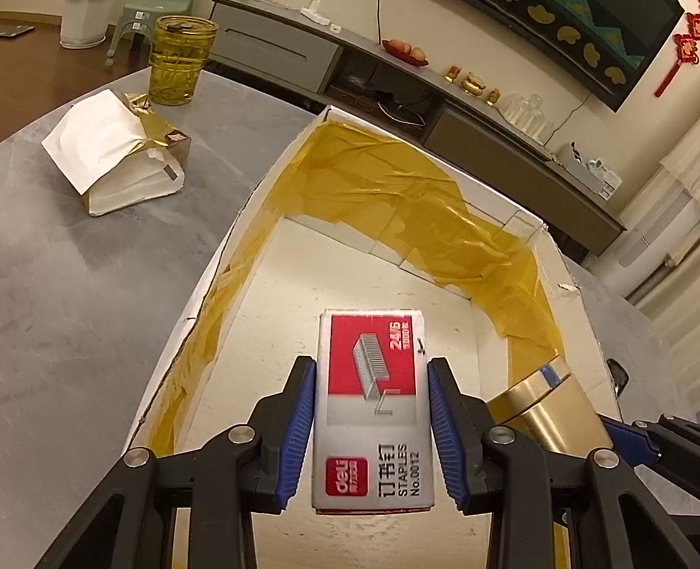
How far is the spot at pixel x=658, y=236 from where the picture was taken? Somewhere near 136.7 centimeters.
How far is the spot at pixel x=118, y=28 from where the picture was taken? Somewhere near 111.2 centimeters.
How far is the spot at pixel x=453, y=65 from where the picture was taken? Somewhere near 146.0 centimeters.
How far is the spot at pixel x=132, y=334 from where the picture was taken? Somewhere near 20.6 centimeters.
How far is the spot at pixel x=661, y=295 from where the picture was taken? Somewhere near 150.0 centimeters.
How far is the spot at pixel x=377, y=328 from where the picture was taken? Somewhere near 12.5 centimeters.
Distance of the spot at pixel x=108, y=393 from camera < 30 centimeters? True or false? true
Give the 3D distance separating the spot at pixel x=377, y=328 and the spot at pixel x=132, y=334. Close to 17.5 centimeters.
